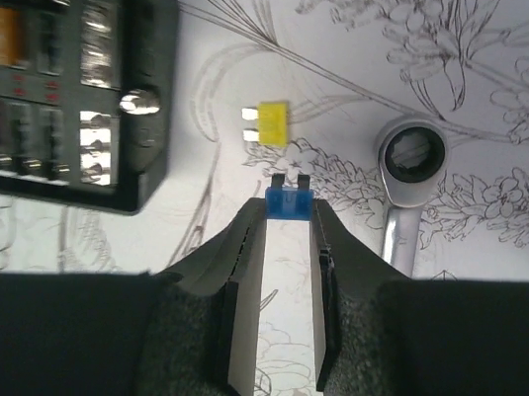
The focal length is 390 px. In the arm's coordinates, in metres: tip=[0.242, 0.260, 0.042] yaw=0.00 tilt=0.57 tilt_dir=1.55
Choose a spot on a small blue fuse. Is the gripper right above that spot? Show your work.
Small blue fuse: at (289, 201)
Going straight down, the gripper lands at: (277, 208)
Gap right in the picture ≈ 0.005 m
Gap up in the picture ≈ 0.004 m
Picture right, in the arm's axes = (cos(yaw), sin(yaw)) = (cos(0.00), sin(0.00)) = (1.000, 0.000)
Picture up, in the arm's axes = (-sin(yaw), cos(yaw)) = (0.000, 1.000)
Move = gap right × picture right + gap up × picture up = 0.005 × (1.000, 0.000) + 0.004 × (0.000, 1.000) = (0.005, 0.004) m
Goal = tip + move = (0.242, 0.260) + (0.005, 0.004) = (0.247, 0.264) m
Distance to move = √(0.005² + 0.004²) = 0.006 m
Lined up (within 0.02 m)? 0.006 < 0.02, so yes
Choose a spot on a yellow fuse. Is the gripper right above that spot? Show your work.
Yellow fuse: at (269, 122)
Going straight down, the gripper lands at: (277, 208)
Gap right in the picture ≈ -0.004 m
Gap up in the picture ≈ 0.026 m
Picture right, in the arm's axes = (cos(yaw), sin(yaw)) = (cos(0.00), sin(0.00)) = (1.000, 0.000)
Picture up, in the arm's axes = (-sin(yaw), cos(yaw)) = (0.000, 1.000)
Move = gap right × picture right + gap up × picture up = -0.004 × (1.000, 0.000) + 0.026 × (0.000, 1.000) = (-0.004, 0.026) m
Goal = tip + move = (0.242, 0.260) + (-0.004, 0.026) = (0.238, 0.286) m
Distance to move = √((-0.004)² + 0.026²) = 0.026 m
Lined up (within 0.02 m)? 0.026 ≥ 0.02, so no
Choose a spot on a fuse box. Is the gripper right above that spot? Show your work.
Fuse box: at (62, 85)
Going straight down, the gripper lands at: (277, 208)
Gap right in the picture ≈ -0.080 m
Gap up in the picture ≈ 0.046 m
Picture right, in the arm's axes = (cos(yaw), sin(yaw)) = (cos(0.00), sin(0.00)) = (1.000, 0.000)
Picture up, in the arm's axes = (-sin(yaw), cos(yaw)) = (0.000, 1.000)
Move = gap right × picture right + gap up × picture up = -0.080 × (1.000, 0.000) + 0.046 × (0.000, 1.000) = (-0.080, 0.046) m
Goal = tip + move = (0.242, 0.260) + (-0.080, 0.046) = (0.162, 0.306) m
Distance to move = √((-0.080)² + 0.046²) = 0.092 m
Lined up (within 0.02 m)? 0.092 ≥ 0.02, so no
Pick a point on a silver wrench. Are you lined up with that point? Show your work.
Silver wrench: at (413, 154)
Going straight down, the gripper lands at: (277, 208)
Gap right in the picture ≈ 0.062 m
Gap up in the picture ≈ 0.011 m
Picture right, in the arm's axes = (cos(yaw), sin(yaw)) = (cos(0.00), sin(0.00)) = (1.000, 0.000)
Picture up, in the arm's axes = (-sin(yaw), cos(yaw)) = (0.000, 1.000)
Move = gap right × picture right + gap up × picture up = 0.062 × (1.000, 0.000) + 0.011 × (0.000, 1.000) = (0.062, 0.011) m
Goal = tip + move = (0.242, 0.260) + (0.062, 0.011) = (0.304, 0.271) m
Distance to move = √(0.062² + 0.011²) = 0.063 m
Lined up (within 0.02 m)? 0.063 ≥ 0.02, so no
